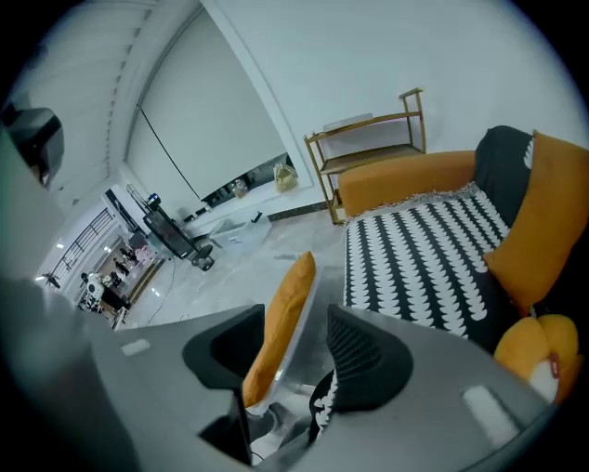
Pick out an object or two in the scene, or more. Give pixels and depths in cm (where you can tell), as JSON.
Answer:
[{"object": "storage bin", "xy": [295, 345]}, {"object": "orange pillow", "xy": [281, 319], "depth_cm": 39.6}]

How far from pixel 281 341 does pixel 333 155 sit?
1.218m

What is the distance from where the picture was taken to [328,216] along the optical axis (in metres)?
1.297

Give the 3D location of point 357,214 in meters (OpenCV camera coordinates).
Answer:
(0.263, -0.092, 0.563)

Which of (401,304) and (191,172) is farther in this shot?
(191,172)

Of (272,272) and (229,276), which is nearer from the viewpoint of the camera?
(272,272)

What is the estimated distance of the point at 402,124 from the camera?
690mm

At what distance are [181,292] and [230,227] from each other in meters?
1.091

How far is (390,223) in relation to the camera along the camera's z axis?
0.423 metres

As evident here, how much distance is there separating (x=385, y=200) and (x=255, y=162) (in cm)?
136.8

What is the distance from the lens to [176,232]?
1.909 m

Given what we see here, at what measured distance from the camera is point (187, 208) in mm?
2293

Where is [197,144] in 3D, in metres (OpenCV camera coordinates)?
(-1.211, -1.146, 1.377)

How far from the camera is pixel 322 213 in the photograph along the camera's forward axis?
137.9 cm

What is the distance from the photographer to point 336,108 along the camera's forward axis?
0.780 m

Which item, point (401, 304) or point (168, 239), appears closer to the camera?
point (401, 304)

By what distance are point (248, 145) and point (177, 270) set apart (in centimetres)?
233.6

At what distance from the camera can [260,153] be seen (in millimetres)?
1329
